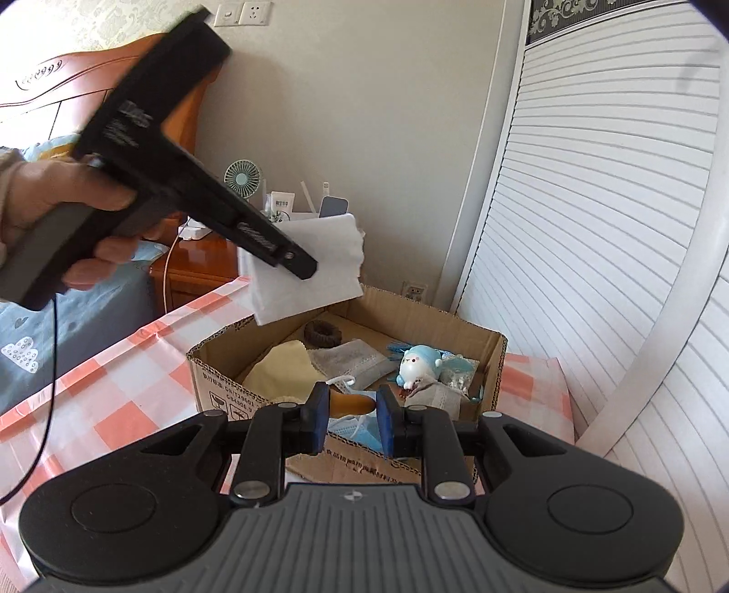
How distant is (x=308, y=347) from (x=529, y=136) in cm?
71.4

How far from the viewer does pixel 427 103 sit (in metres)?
0.821

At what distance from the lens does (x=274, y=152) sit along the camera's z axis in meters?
0.917

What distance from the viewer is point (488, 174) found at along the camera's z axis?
2.905ft

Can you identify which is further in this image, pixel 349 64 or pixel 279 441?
pixel 349 64

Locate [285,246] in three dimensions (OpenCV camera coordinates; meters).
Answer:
(-0.042, -0.042, 0.210)

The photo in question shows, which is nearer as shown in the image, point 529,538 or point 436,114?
point 529,538

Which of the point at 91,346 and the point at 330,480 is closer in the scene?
the point at 330,480

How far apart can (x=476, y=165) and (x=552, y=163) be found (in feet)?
1.173

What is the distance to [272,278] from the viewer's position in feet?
0.759

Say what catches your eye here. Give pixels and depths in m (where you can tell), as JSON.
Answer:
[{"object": "grey mask", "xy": [353, 361], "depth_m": 0.367}, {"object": "pink-and-white checked cover", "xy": [114, 392], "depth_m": 0.301}, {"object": "box", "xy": [214, 379], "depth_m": 0.256}, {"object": "blue face mask", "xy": [353, 429]}, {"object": "bed headboard", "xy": [69, 91]}, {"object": "yellow cloth", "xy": [283, 370], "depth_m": 0.323}]

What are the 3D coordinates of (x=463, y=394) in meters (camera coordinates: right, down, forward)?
(0.117, 0.085, 0.335)

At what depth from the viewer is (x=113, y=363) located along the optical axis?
332 millimetres

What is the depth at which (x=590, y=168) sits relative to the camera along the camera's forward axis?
42.8cm

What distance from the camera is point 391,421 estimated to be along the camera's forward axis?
99 millimetres

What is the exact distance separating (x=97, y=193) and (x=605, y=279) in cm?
55.8

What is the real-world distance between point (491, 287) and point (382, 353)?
522 mm

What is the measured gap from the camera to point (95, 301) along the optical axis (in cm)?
56.2
